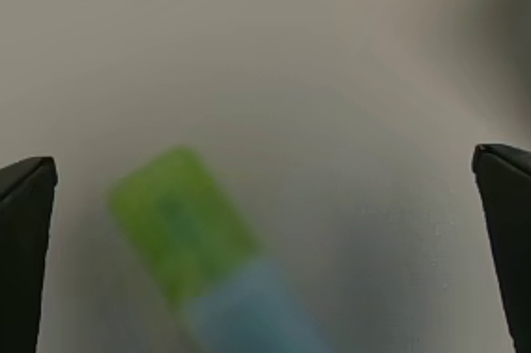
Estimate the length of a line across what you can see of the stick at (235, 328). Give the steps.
Actual size ~ 2.6 cm
Opposite edges: (199, 352), (290, 293)
Size in pixels = sqrt((290 - 199)**2 + (352 - 293)**2) = 108 px
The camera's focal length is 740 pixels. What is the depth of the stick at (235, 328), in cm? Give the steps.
Depth = focal length * actual size / size in pixels = 740 * 2.6 / 108 = 17.8 cm
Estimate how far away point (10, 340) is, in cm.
9.9
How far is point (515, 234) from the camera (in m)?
0.106
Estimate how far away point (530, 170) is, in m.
0.103
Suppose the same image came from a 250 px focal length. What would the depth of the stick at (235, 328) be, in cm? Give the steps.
Depth = focal length * actual size / size in pixels = 250 * 2.6 / 108 = 6.0 cm
